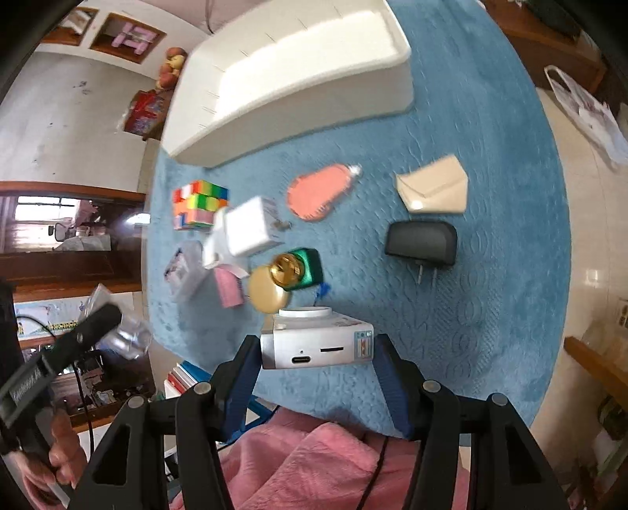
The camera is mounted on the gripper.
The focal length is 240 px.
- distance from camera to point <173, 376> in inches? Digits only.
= 26.5
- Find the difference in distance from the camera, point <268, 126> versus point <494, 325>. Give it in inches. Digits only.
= 1.9
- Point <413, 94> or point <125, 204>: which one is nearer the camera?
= point <413, 94>
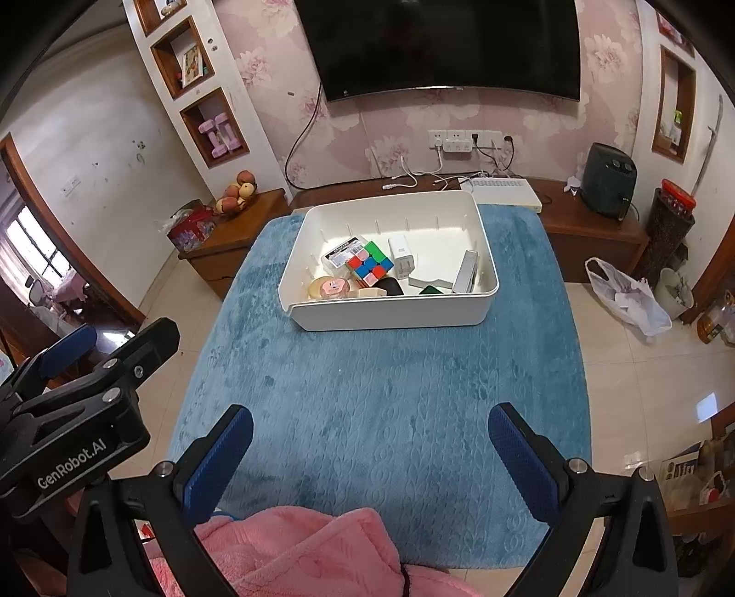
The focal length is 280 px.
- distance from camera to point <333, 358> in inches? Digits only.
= 16.2
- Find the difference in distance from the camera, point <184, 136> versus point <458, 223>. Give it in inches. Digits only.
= 17.0
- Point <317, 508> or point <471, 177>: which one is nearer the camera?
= point <317, 508>
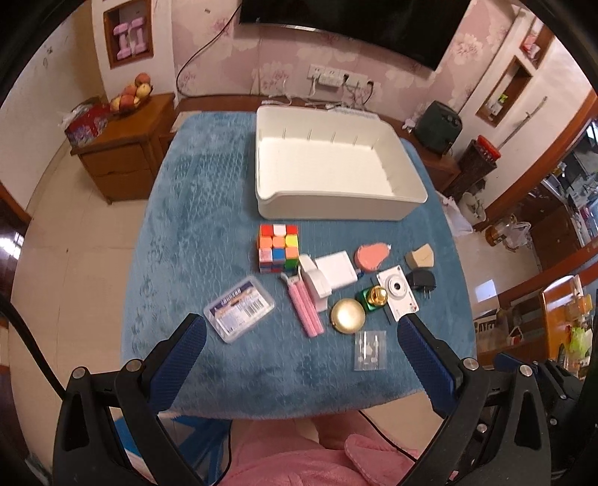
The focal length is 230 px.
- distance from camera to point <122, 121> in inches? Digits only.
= 27.6
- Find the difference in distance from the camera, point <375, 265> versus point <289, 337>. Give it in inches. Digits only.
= 2.3
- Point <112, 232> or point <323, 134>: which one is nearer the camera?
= point <323, 134>
